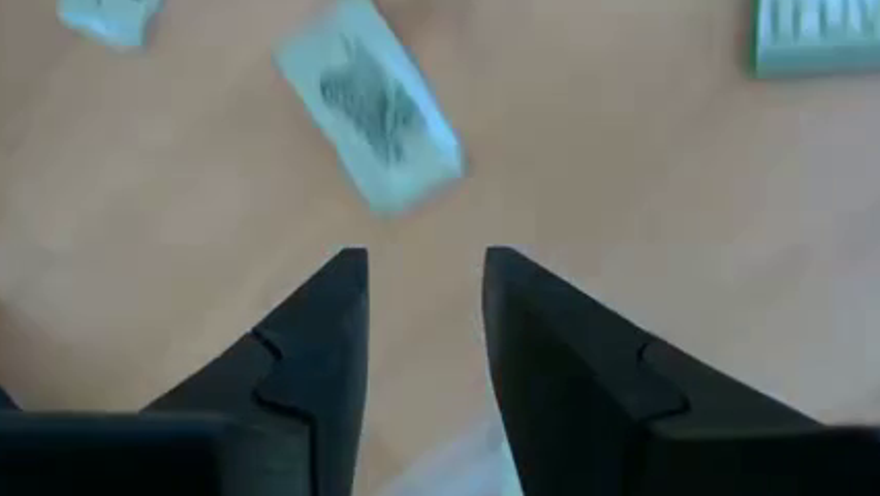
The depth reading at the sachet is 20 centimeters.
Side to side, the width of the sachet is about 3 centimeters.
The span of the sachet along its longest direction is 6 centimeters.
